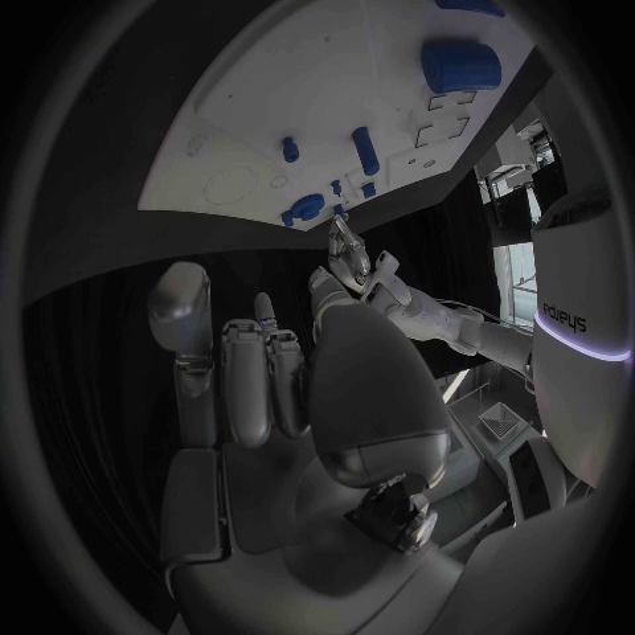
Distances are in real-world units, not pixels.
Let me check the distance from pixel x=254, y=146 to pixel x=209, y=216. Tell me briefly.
approx 134 mm
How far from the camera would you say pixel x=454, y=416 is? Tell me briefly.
Approximately 1806 mm.
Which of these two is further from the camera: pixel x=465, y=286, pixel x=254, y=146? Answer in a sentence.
It would be pixel x=465, y=286.
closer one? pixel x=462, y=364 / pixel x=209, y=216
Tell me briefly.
Pixel x=209, y=216, I think.
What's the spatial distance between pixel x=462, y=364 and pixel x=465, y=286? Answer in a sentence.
I get 534 mm.
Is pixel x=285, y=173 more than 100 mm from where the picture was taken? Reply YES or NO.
YES
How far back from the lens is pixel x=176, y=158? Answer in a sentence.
That's 95 mm.
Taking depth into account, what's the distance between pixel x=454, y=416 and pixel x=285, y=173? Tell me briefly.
Roughly 2797 mm.
